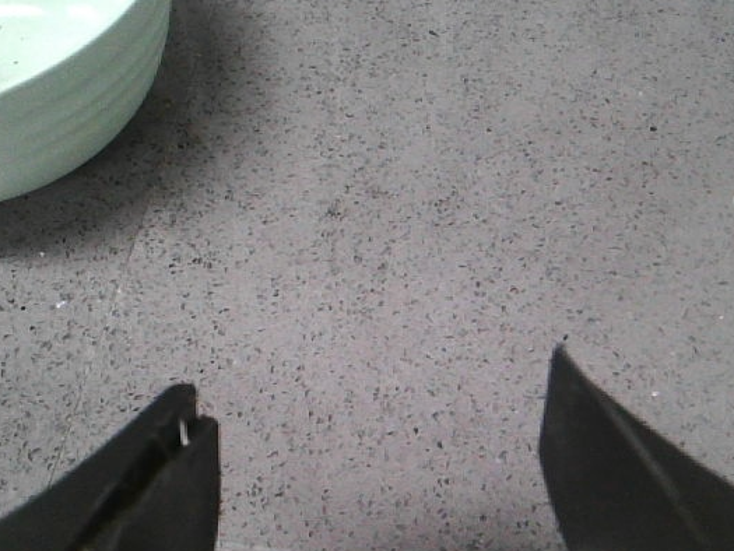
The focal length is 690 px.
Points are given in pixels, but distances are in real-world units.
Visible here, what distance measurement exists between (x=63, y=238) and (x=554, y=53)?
26.4 cm

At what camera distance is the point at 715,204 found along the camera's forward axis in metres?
0.32

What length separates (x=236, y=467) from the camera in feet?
0.83

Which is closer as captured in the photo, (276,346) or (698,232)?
(276,346)

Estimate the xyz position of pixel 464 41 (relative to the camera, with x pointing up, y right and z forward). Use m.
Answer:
(0.128, 0.053, 0.371)

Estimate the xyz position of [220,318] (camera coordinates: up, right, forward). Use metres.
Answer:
(-0.017, -0.060, 0.281)

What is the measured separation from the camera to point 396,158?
12.89 inches

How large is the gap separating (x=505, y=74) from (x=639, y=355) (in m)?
0.16

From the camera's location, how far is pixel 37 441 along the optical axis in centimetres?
25.4

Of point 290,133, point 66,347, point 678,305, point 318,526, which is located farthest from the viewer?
point 290,133

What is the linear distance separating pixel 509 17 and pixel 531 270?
16.5 centimetres

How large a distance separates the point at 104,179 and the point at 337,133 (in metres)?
0.11

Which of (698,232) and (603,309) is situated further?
(698,232)

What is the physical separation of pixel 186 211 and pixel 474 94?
0.16 meters

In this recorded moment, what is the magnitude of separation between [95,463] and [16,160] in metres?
0.19

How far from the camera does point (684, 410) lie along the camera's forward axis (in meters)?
0.27

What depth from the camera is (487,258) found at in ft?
0.99

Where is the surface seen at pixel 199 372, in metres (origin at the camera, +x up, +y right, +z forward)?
(-0.038, -0.065, 0.269)

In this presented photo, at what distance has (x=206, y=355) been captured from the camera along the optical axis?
0.27 meters

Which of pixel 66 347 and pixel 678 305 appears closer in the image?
pixel 66 347

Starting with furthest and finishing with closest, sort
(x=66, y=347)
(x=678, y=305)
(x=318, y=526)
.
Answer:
(x=678, y=305)
(x=66, y=347)
(x=318, y=526)

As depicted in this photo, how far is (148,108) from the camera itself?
0.34 metres

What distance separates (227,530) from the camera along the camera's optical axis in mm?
242
